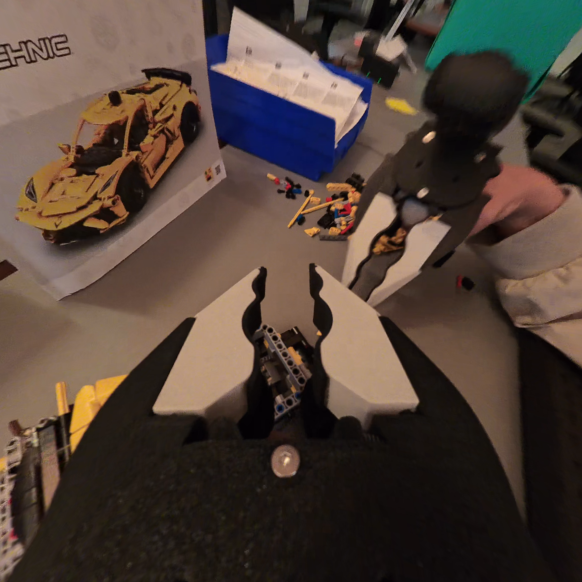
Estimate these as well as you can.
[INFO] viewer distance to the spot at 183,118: 27.8 cm
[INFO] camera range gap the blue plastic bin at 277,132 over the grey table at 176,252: 8.8 cm
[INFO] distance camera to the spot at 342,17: 111.9 cm
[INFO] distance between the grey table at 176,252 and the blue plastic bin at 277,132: 24.6 cm
